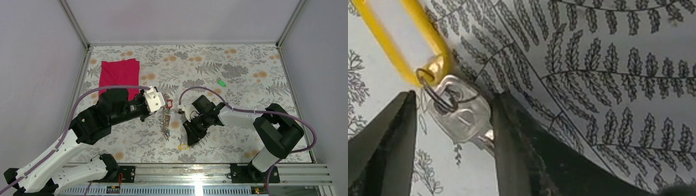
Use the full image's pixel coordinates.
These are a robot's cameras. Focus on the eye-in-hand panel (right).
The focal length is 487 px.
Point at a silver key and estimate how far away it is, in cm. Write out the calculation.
Position in the image: (463, 115)
Edges: (438, 85), (484, 137)
Apparent size = √((484 - 438)² + (137 - 85)²) = 69 px
Actual size ≈ 2.3 cm
Depth = focal length × actual size / apparent size = 487 × 2.3 / 69 = 16.2 cm
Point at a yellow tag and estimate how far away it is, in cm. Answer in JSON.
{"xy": [389, 12], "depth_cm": 16.1}
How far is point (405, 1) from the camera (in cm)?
15.5
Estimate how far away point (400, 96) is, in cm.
14.2
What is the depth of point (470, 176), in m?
0.17
